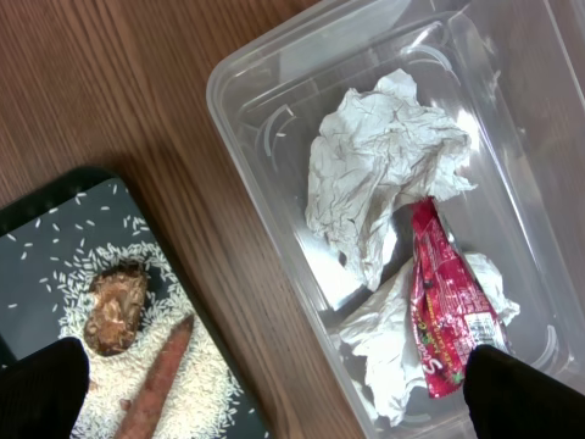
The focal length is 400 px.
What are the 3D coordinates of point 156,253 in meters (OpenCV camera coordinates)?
(-0.103, 0.025, 0.296)

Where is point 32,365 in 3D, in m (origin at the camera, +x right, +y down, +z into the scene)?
(-0.051, 0.028, 0.074)

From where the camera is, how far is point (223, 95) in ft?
0.64

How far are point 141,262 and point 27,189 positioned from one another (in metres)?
0.10

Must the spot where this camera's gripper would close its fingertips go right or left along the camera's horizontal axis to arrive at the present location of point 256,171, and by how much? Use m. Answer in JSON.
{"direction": "left", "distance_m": 0.022}

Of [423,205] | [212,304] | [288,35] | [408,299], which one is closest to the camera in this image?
[288,35]

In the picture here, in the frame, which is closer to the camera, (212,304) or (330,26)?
(330,26)

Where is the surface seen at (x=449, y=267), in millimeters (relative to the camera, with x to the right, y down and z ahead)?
(106, 33, 271)

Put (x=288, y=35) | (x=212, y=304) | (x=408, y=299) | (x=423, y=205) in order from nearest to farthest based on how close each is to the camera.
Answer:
1. (x=288, y=35)
2. (x=423, y=205)
3. (x=408, y=299)
4. (x=212, y=304)

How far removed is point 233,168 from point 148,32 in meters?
0.11

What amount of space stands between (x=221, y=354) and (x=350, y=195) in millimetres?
157

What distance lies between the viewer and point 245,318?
12.23 inches

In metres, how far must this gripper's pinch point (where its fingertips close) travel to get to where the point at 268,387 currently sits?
0.25

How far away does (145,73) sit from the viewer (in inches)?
11.11

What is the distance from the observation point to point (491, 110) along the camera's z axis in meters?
0.30

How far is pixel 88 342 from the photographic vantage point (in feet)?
0.93

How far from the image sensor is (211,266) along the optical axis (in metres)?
0.30

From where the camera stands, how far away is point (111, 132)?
286mm

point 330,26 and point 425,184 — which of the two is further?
point 425,184

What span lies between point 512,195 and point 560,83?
102 mm

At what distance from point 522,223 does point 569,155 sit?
7.6 centimetres

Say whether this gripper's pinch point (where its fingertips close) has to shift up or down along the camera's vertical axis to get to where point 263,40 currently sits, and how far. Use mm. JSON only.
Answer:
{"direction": "up", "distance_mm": 117}

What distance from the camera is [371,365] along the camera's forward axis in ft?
0.95

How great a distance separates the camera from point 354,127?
0.28 metres

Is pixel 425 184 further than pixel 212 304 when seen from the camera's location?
No

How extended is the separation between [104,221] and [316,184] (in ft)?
0.52

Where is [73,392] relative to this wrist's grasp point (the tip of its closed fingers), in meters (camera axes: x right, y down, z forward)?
(-0.046, 0.006, -0.007)
